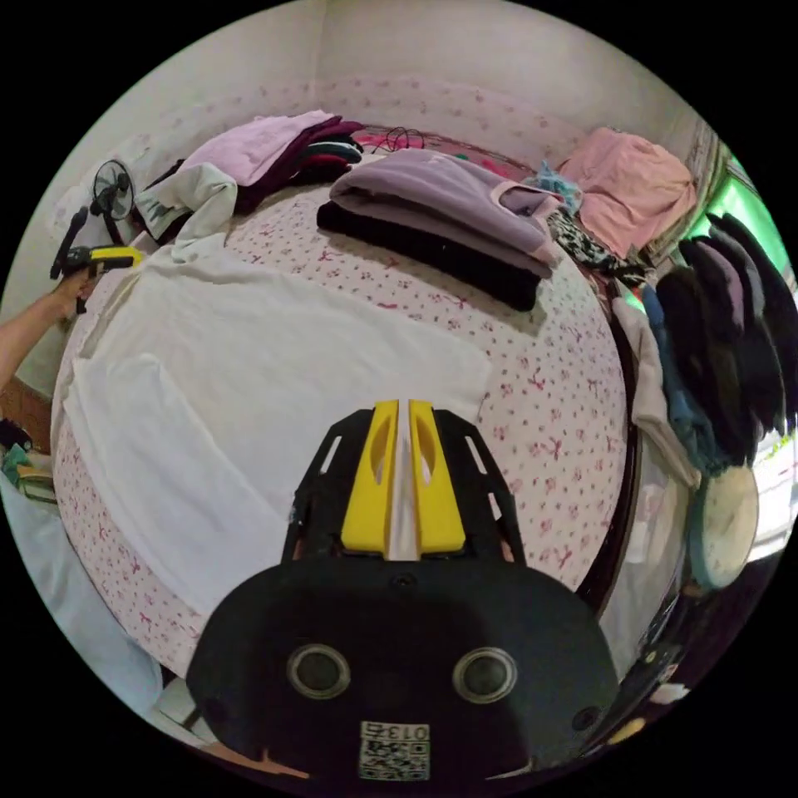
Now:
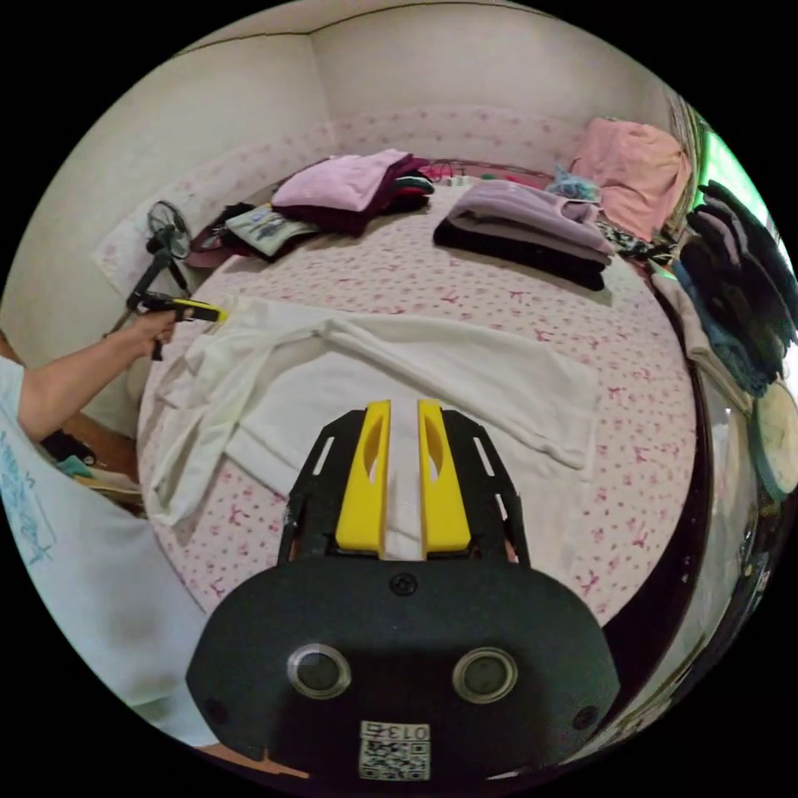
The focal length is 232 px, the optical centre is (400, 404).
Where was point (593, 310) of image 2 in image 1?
[504, 340]
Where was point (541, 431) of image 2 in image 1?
hidden
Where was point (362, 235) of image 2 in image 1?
[254, 213]
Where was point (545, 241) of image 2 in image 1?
[455, 234]
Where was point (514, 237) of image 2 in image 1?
[412, 225]
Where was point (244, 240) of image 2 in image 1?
[144, 219]
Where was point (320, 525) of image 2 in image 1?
on the gripper
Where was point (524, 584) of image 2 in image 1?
on the gripper
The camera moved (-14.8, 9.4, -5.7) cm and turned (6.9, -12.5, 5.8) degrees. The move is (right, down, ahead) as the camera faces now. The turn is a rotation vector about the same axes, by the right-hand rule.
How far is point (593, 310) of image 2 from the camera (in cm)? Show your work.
Match in image 1: (504, 340)
Lens distortion: too large to triangulate
Depth by eye ≈ 28.8 cm
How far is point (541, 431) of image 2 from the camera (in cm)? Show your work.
Match in image 1: hidden, so can't triangulate
Depth by eye ≈ 21.4 cm
